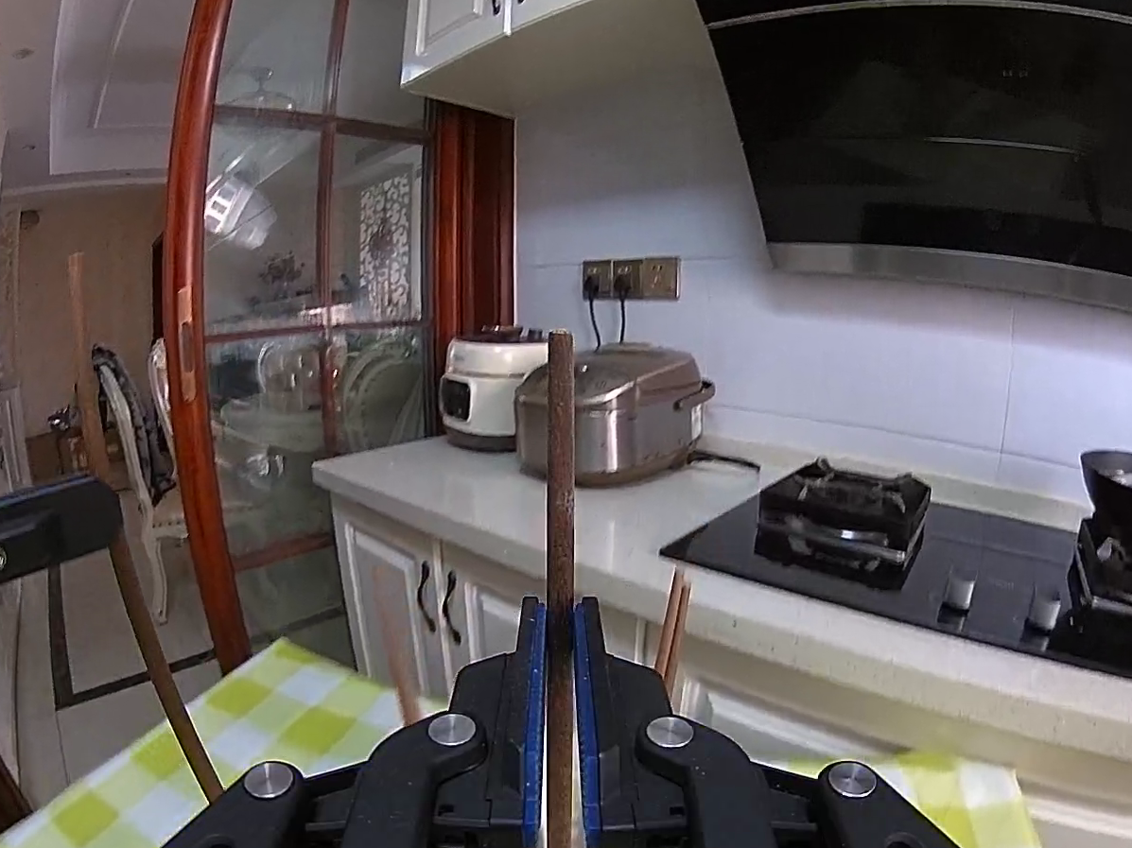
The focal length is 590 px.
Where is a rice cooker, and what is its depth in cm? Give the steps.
Location: (487, 367)
Edge pixels: (474, 448), (504, 327)
Apparent span = √((504 − 474)² + (448 − 327)²) = 125 px
Physical span ≈ 25.9 cm
Depth = focal length × physical span ÷ apparent span = 590 × 25.9 ÷ 125 = 122.2 cm
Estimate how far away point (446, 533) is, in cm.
82.8
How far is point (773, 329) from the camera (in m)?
1.036
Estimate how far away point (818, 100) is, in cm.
65.9
